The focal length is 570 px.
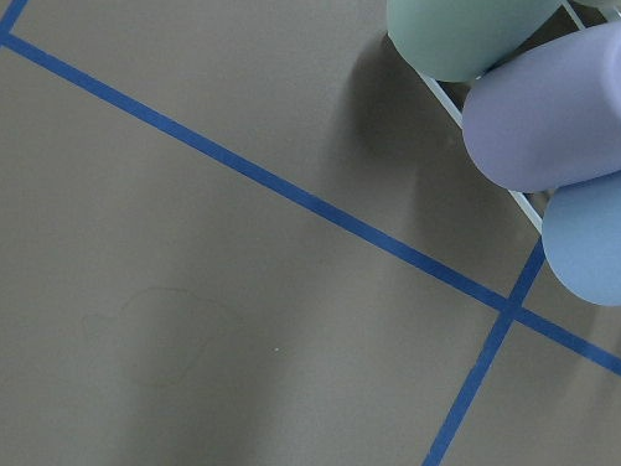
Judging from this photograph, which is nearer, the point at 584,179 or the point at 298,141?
the point at 584,179

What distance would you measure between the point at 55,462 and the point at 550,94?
372 millimetres

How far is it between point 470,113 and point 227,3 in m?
0.189

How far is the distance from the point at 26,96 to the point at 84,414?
22.1 centimetres

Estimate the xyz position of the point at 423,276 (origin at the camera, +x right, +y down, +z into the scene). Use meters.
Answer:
(0.075, 0.029, 0.386)

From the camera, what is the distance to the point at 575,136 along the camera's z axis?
25.6 cm

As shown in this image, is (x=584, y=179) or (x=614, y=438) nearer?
(x=584, y=179)

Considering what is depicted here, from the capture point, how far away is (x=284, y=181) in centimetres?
38.8

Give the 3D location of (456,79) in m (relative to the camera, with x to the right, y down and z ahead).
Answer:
(0.085, -0.089, 0.330)

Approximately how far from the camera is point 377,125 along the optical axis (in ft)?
1.276

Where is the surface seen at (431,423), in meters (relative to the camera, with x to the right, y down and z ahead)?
(0.080, 0.125, 0.384)

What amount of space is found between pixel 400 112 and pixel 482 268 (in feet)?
0.390

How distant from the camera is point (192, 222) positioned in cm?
38.6

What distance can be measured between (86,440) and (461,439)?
0.248 meters

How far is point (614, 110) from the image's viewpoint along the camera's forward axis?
0.771 ft

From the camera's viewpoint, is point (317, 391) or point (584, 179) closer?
point (584, 179)

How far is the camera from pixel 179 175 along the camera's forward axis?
0.387 meters

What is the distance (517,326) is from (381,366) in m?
0.094

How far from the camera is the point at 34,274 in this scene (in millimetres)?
385

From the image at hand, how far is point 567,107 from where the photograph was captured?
252 millimetres

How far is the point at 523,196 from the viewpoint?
14.91 inches
